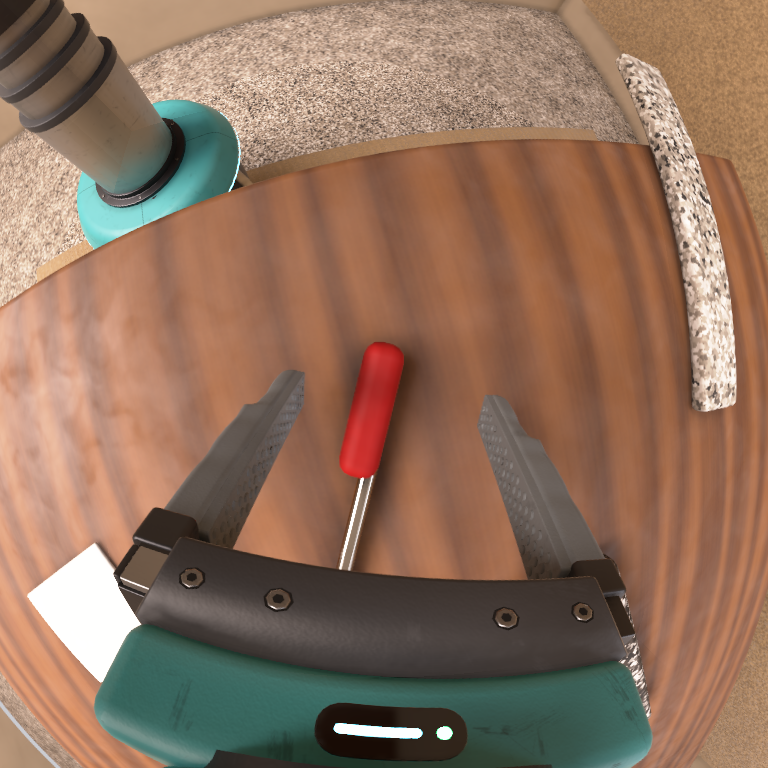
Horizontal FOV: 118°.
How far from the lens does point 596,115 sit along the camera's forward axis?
100.3 cm

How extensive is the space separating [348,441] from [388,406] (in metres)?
0.027

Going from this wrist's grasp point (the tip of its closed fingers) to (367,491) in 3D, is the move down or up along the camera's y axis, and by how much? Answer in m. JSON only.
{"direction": "down", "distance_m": 0.049}

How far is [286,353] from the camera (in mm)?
199

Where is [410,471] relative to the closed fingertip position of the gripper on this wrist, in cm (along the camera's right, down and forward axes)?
(1.1, 4.3, 4.0)

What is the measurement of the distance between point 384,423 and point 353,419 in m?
0.016

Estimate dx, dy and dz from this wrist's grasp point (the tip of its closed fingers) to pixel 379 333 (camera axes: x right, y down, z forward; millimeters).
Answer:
(-7, -35, 35)

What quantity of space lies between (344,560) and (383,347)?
118 mm

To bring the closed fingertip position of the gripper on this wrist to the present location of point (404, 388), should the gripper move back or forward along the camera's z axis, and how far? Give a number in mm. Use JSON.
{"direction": "forward", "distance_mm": 38}

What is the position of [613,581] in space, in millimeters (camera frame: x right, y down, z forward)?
(53, 46, 66)

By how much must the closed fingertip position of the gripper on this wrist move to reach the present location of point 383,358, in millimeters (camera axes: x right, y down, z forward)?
(-4, -20, 15)

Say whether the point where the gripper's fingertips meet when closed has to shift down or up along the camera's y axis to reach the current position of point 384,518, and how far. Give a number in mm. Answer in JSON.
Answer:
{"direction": "down", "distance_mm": 71}

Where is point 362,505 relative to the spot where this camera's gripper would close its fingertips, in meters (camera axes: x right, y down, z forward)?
(-0.016, 0.057, 0.022)

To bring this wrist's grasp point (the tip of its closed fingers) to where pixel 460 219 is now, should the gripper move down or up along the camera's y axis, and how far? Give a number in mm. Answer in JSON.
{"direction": "up", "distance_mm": 106}

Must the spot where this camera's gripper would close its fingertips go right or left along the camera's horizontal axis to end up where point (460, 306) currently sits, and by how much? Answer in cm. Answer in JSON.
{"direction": "right", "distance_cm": 4.0}

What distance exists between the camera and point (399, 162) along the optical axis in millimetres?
201

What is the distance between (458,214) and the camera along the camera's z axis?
206 millimetres

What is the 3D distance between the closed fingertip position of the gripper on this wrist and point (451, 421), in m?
0.055

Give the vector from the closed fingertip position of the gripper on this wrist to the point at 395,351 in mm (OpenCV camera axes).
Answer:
(1, -23, 17)

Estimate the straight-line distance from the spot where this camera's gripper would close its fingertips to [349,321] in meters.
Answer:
0.058
